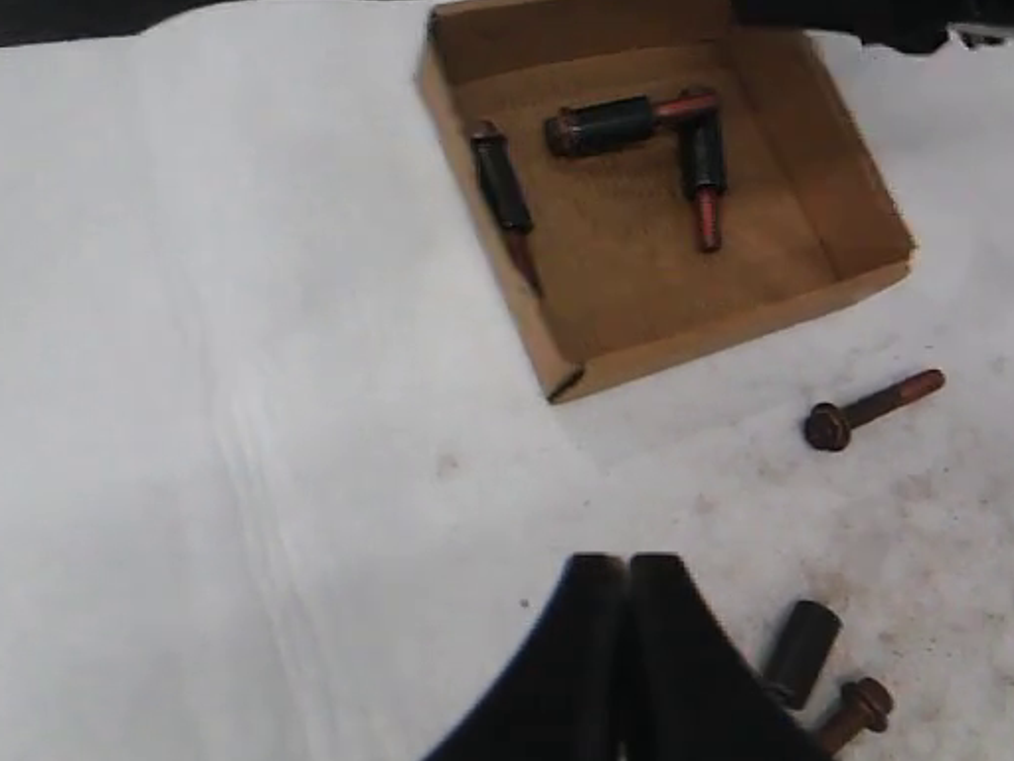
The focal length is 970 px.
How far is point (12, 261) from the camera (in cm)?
31.8
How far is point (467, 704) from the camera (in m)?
0.313
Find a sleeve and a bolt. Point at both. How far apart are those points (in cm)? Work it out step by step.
Sleeve: at (803, 651), depth ≈ 34.2 cm
Bolt: at (852, 712), depth ≈ 34.4 cm
Offset across the image ≈ 2.8 cm
Depth offset = 34.4 - 34.2 = 0.2 cm
Distance = √(offset across the image² + depth offset²) = √(2.8² + 0.2²) = 2.8 cm
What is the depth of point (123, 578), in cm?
29.4
